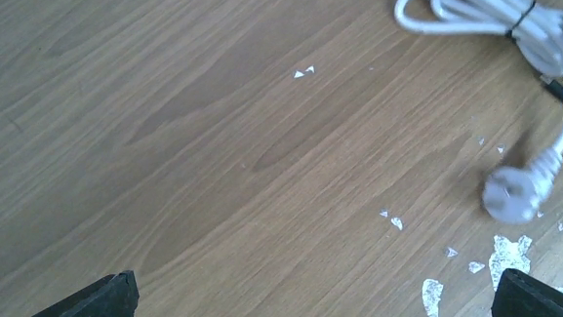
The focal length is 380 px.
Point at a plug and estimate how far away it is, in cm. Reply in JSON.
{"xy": [514, 191], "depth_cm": 23.9}
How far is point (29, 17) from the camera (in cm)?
28.0
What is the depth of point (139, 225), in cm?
24.9
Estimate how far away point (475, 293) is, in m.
0.25
